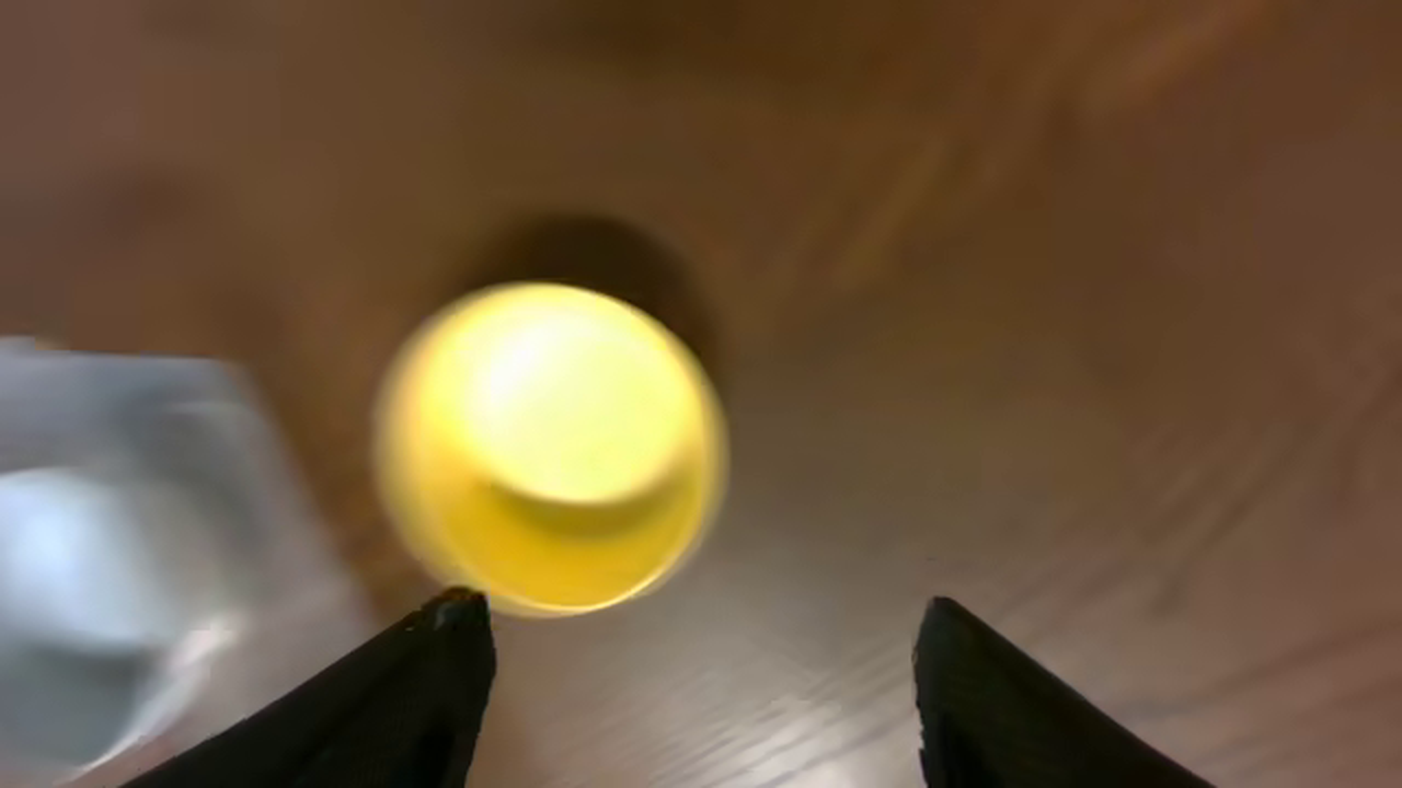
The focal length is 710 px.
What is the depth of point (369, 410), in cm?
29.8
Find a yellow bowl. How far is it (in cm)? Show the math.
Pixel: (555, 445)
Opposite edges: (373, 448), (728, 448)
Apparent span = 728 − 373 = 355 px
Actual span ≈ 14.9 cm
Distance = focal length × actual span / apparent span = 710 × 14.9 / 355 = 29.8 cm
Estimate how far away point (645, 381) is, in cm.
28.1
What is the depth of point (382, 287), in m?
0.292
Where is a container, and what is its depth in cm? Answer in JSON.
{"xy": [99, 557], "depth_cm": 31.1}
